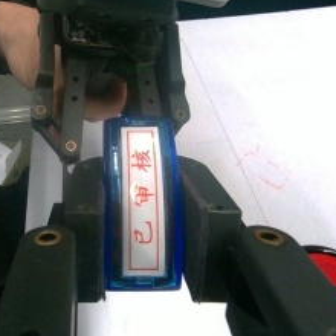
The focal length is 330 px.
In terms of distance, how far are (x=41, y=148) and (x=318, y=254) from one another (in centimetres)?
25.4

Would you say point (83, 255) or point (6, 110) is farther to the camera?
point (6, 110)

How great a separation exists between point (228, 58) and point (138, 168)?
0.39 m

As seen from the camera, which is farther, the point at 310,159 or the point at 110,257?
the point at 310,159

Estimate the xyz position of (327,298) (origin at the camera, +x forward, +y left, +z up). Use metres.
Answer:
(0.059, -0.025, -0.021)

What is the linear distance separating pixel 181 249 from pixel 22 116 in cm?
137.6

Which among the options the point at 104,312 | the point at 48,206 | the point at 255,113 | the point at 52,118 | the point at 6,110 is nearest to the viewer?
the point at 52,118

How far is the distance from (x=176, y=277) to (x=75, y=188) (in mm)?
35

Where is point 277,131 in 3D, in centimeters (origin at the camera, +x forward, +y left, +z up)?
(36.2, -10.8, 3.7)

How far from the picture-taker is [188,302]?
241 millimetres

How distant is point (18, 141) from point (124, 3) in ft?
3.94

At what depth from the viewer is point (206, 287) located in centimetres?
8.2

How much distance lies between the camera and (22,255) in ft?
0.20

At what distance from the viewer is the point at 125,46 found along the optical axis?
0.17 m

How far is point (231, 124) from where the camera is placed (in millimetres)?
364

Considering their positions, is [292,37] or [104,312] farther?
[292,37]

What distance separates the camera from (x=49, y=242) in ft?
0.22

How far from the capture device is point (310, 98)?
0.40m

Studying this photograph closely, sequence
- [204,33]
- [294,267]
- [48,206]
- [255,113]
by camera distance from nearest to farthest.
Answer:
[294,267] → [48,206] → [255,113] → [204,33]

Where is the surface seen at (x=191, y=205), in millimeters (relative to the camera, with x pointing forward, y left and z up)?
(85, -5, -9)

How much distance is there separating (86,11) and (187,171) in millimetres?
105

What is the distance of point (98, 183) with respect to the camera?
0.289 feet

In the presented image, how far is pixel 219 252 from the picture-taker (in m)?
0.08
